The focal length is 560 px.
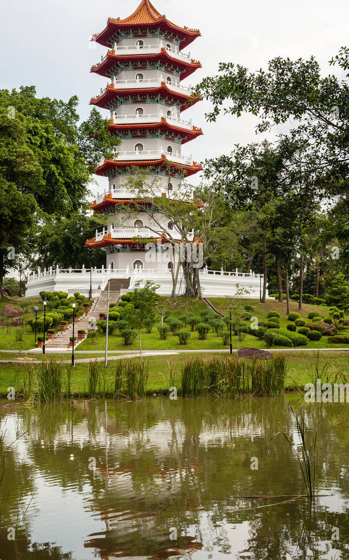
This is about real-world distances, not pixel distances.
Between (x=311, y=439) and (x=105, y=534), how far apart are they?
582cm

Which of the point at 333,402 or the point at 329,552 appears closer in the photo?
the point at 329,552

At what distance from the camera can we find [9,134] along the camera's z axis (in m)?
18.1

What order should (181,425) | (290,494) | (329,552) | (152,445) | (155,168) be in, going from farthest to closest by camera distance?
(155,168), (181,425), (152,445), (290,494), (329,552)

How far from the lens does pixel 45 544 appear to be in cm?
626

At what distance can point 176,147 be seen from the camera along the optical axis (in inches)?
1702

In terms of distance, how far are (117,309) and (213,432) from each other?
21.2 m

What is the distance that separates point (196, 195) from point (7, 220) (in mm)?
21043

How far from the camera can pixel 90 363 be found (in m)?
17.5

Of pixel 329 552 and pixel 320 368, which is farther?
pixel 320 368

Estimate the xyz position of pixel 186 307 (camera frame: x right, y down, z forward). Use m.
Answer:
(0.79, 1.79, 36.63)

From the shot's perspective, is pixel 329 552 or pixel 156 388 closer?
pixel 329 552

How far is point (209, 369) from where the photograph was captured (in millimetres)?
17321

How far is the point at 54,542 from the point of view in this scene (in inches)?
248

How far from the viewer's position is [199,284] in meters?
39.0

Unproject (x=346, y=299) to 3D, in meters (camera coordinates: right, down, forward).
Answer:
(11.19, 1.30, 36.67)

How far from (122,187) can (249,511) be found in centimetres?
3401

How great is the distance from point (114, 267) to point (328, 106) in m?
36.4

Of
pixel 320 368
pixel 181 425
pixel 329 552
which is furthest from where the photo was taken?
pixel 320 368

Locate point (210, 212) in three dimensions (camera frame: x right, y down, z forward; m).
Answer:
(2.44, -4.59, 38.12)

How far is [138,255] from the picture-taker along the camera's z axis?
41743mm

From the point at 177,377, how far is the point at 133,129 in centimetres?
2708

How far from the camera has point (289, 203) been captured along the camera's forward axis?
25.5 ft
